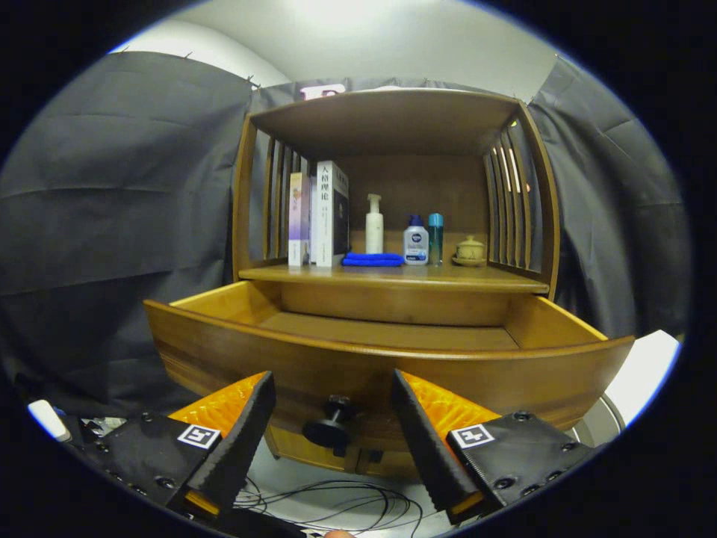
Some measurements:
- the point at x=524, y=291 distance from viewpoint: 322 millimeters
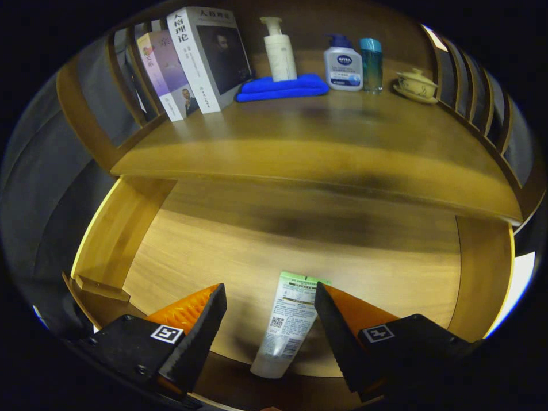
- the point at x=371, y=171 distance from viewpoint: 124 millimeters
